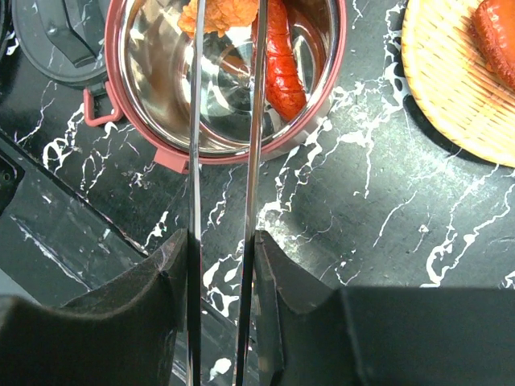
**The camera is staying still. Which way should the wicker plate seen at <476, 112> move so it's centred from side to side in the photo?
[A] left [B] right**
[A]

**Would the fingertips undershoot the level of the wicker plate seen at <476, 112> were the gripper moved 18 centimetres forward along its axis?
[A] Yes [B] No**
[B]

